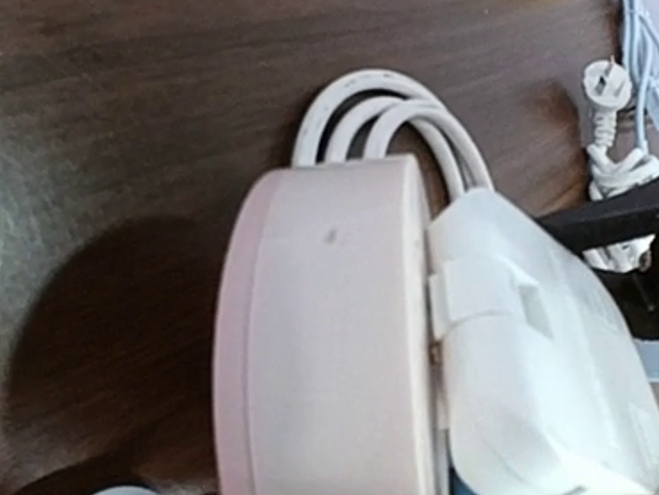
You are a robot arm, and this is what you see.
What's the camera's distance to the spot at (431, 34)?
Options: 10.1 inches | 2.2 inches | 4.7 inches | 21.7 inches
10.1 inches

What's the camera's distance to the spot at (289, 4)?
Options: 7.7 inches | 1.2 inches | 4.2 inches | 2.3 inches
7.7 inches

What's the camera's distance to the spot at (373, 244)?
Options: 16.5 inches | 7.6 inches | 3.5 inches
3.5 inches

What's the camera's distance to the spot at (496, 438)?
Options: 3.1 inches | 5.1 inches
3.1 inches

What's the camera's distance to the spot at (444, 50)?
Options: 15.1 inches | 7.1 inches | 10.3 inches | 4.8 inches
10.3 inches

